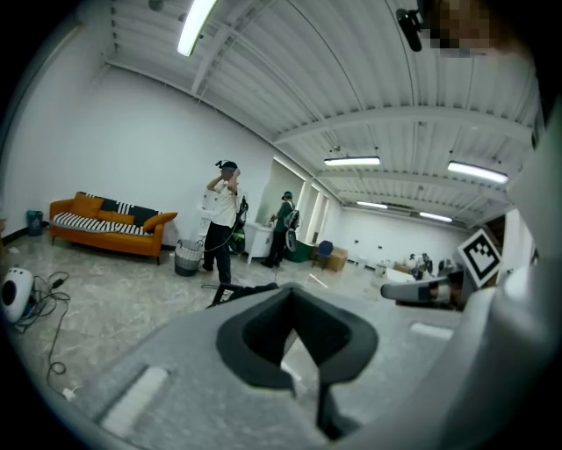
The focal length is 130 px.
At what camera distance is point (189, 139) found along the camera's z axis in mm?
1760

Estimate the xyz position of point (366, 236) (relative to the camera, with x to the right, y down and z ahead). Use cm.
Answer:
(330.8, 58.6, 506.5)

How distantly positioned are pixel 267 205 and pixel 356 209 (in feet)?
12.89

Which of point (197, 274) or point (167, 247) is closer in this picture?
point (197, 274)

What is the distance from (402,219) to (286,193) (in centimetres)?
488.4

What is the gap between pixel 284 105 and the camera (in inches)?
71.21

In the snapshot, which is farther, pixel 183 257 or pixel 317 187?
pixel 317 187

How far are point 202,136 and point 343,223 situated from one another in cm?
570.2

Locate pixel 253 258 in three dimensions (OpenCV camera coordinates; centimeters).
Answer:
(-78.1, 82.7, 293.8)

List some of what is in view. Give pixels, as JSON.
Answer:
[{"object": "dark bag", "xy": [249, 289]}]

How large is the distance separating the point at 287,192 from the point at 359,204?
151.62 inches

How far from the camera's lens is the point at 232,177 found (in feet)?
4.84

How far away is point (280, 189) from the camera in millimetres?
3558

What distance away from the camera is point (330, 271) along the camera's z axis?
3673mm

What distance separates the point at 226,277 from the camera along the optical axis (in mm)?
1521

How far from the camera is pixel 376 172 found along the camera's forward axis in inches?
116.57

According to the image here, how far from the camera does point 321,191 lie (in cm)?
484.6

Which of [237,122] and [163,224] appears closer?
[163,224]
